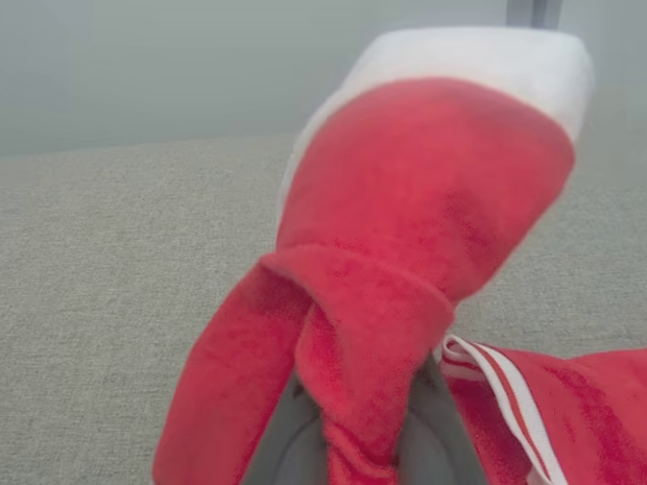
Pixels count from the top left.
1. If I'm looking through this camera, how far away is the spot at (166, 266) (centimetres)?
31.3 cm
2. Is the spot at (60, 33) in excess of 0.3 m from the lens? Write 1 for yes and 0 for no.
1
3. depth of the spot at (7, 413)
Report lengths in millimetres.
254 mm
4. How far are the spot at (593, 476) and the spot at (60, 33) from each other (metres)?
0.752 m
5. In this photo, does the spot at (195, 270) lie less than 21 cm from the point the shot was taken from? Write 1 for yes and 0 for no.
0
